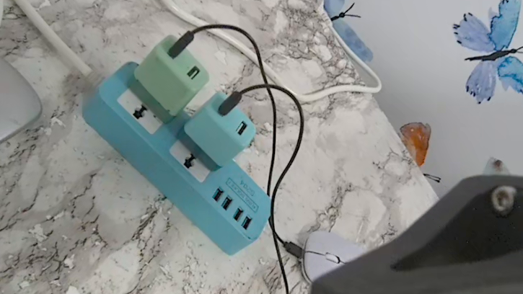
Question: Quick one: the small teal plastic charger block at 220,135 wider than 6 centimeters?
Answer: No

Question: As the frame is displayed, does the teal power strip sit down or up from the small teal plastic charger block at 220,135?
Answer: down

